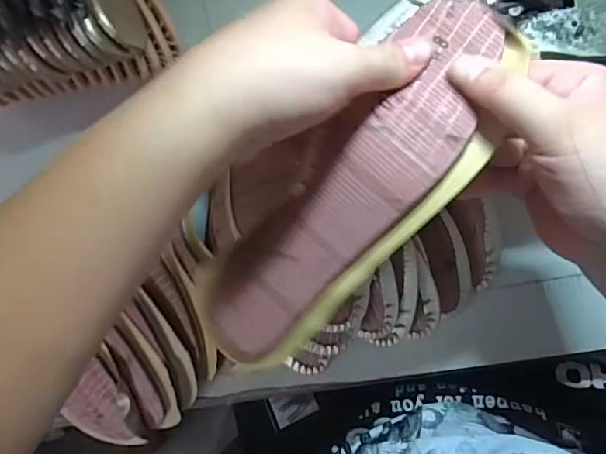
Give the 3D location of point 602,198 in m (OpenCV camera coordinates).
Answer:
(0.128, -0.012, 0.208)

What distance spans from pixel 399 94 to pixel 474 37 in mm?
47

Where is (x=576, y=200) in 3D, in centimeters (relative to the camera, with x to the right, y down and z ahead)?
(12.1, -1.2, 21.5)

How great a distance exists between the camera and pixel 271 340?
0.994 feet

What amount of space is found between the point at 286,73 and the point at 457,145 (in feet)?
0.301

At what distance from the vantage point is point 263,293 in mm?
300

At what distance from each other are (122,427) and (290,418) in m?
0.156

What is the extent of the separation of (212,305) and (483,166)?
0.588 ft

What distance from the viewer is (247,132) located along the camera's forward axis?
209 mm

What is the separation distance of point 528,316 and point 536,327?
0.42 inches

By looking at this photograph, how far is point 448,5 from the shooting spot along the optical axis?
259 millimetres

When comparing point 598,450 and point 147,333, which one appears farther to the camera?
point 598,450

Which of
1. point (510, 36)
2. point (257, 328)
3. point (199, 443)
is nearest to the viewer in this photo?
point (510, 36)

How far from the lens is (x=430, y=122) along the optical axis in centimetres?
25.0

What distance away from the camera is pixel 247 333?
30.8cm

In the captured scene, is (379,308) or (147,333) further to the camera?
(147,333)

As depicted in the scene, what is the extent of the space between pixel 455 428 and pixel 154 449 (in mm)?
949

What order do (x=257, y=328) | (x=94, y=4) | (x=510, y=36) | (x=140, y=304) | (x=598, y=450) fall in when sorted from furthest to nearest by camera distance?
(x=598, y=450)
(x=140, y=304)
(x=94, y=4)
(x=257, y=328)
(x=510, y=36)

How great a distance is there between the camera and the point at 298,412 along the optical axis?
0.512 meters

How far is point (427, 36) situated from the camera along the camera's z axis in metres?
0.258

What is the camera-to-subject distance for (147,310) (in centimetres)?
43.1

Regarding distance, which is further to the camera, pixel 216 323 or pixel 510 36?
pixel 216 323

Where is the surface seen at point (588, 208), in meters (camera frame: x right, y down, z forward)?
(0.125, -0.008, 0.213)
